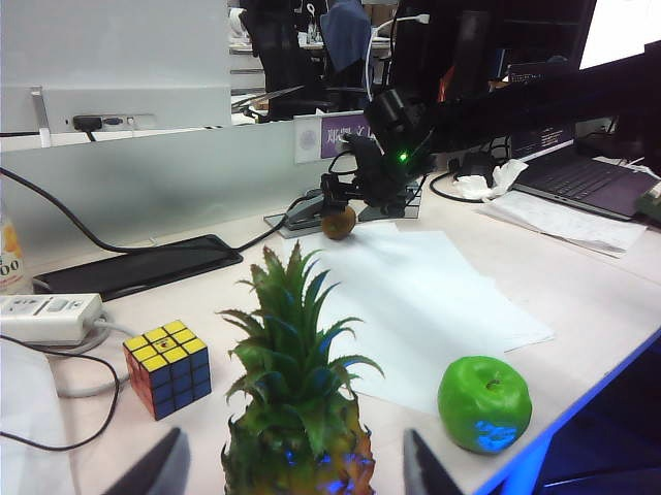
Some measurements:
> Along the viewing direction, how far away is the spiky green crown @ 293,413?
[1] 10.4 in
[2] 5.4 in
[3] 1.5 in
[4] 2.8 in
[1] 10.4 in
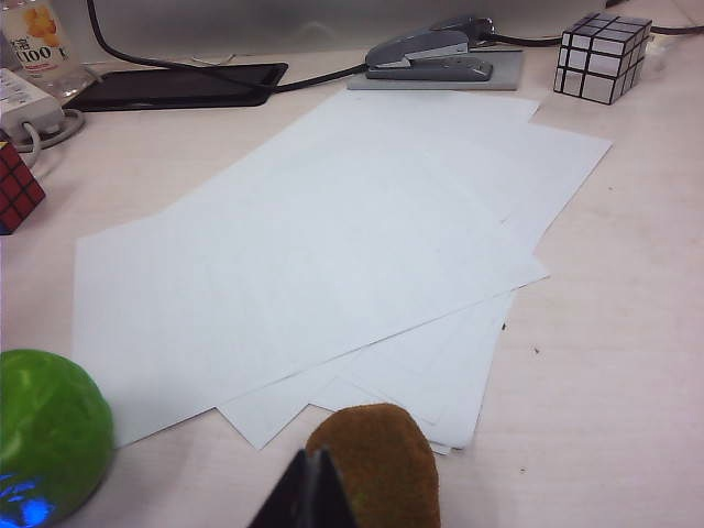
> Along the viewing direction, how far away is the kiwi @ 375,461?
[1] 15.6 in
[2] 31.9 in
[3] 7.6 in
[3] 7.6 in
